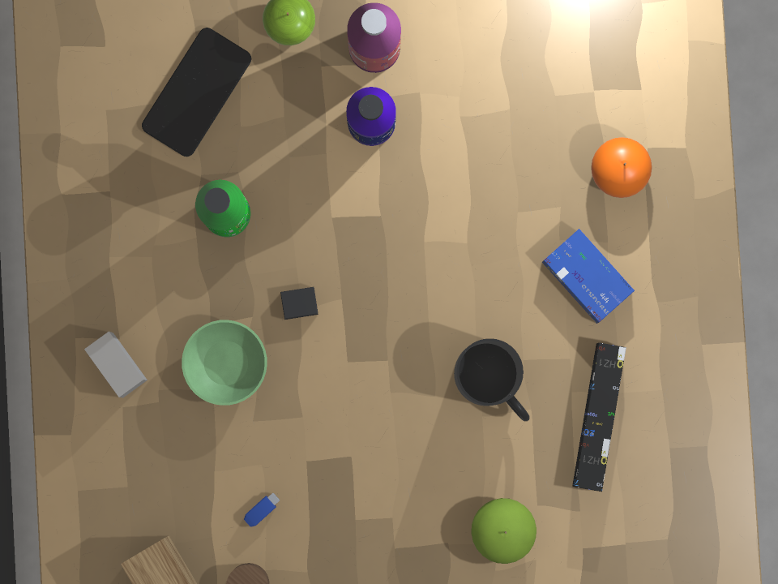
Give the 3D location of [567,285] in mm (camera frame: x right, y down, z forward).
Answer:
(226, -9, 2864)

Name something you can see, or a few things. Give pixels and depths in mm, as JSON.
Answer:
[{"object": "plug", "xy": [261, 510], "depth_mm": 2865}, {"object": "bowl", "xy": [224, 362], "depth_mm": 2888}]

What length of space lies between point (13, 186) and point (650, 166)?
1.186 meters

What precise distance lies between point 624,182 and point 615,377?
244 millimetres

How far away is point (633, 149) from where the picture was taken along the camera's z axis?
111.97 inches

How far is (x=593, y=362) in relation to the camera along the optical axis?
2883mm

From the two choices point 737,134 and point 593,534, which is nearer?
point 593,534

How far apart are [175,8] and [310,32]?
0.599ft

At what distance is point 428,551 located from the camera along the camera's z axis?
288.0 cm

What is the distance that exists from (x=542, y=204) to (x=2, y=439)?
41.55 inches

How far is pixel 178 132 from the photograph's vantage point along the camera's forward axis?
290.1cm

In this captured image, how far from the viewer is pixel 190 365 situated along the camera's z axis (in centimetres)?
287.2

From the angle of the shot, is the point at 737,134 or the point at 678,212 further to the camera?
the point at 737,134

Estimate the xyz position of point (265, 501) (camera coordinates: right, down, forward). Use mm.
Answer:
(-156, 265, 2865)

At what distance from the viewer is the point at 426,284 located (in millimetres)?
2899

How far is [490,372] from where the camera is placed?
9.477ft

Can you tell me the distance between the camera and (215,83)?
290.4 centimetres
